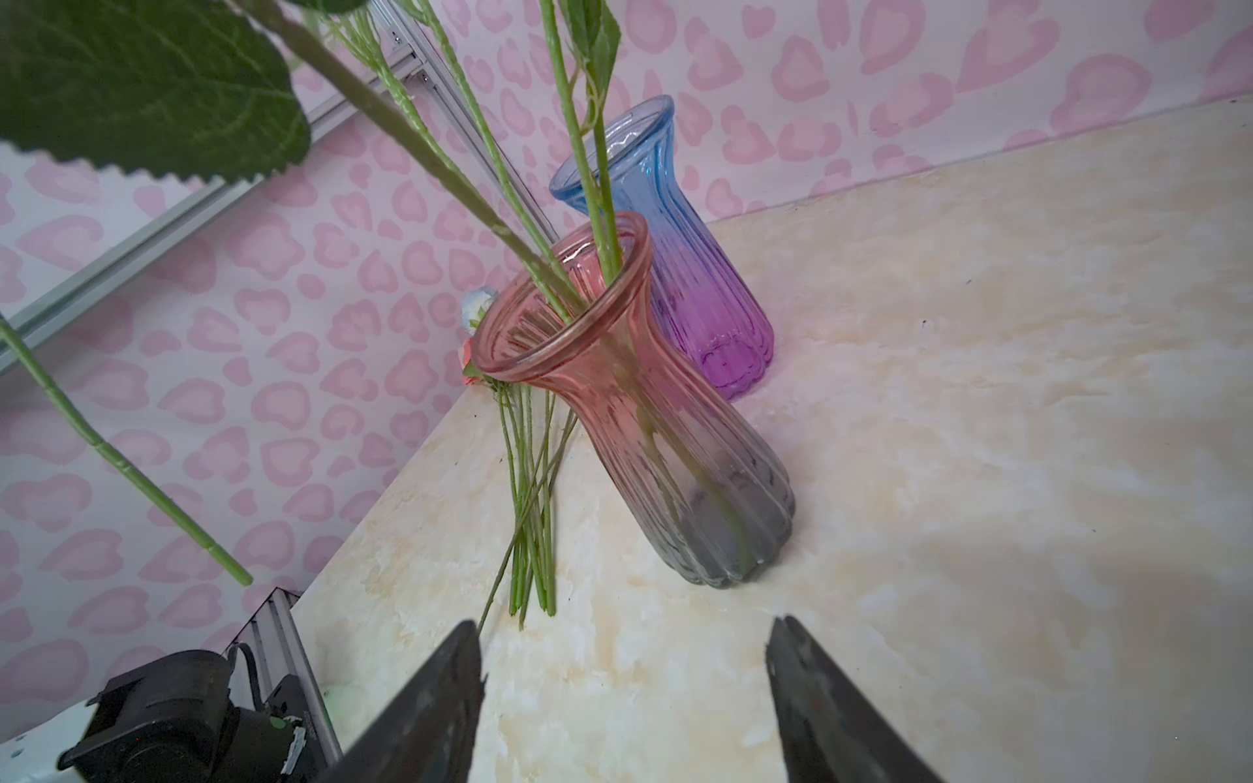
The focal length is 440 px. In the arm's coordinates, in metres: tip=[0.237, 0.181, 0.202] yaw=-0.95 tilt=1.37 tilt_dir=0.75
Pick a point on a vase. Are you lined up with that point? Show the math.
Vase: pixel (711, 319)
Spot straight below the gripper: below the image
Error right in the image ≈ 0.012 m
Error up in the image ≈ 0.279 m
Image right, in the arm's axes = (cos(yaw), sin(yaw)) = (cos(-0.95), sin(-0.95)) = (0.582, -0.813)
Image up, in the arm's axes = (-sin(yaw), cos(yaw)) = (0.813, 0.582)
Move = error right × image right + error up × image up = 0.012 × (0.582, -0.813) + 0.279 × (0.813, 0.582) = (0.234, 0.153) m
Target = tip + move = (0.237, 0.181) + (0.234, 0.153) = (0.471, 0.334) m
Length of the move = √(0.234² + 0.153²) = 0.280 m
Lined up (within 0.02 m)? 0.280 ≥ 0.02, so no
